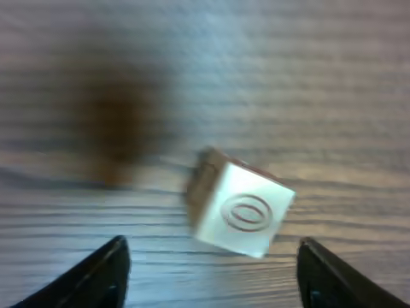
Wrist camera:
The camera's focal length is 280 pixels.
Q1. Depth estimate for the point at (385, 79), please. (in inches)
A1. 5 inches.

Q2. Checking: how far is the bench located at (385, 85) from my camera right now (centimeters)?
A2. 14 centimeters.

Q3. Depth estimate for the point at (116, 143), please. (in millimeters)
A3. 116 millimeters.

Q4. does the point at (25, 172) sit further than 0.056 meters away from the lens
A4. Yep.

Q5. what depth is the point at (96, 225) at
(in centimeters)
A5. 12 centimeters.

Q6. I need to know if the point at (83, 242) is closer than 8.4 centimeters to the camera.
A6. Nope.

